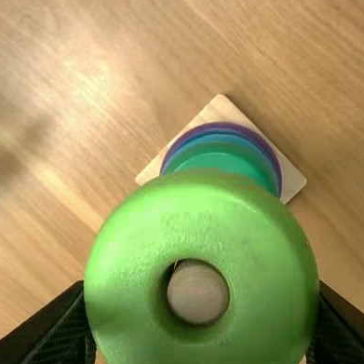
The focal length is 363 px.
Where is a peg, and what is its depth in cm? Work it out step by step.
Location: (197, 293)
Edges: (169, 279), (226, 308)
Span in the image = √((226 − 169)² + (308 − 279)²) = 64 px
True span ≈ 1.5 cm
Depth = focal length × true span ÷ span in the image = 363 × 1.5 ÷ 64 = 8.5 cm
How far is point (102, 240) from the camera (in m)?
0.084
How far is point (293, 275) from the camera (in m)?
0.079
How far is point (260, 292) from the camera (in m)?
0.080
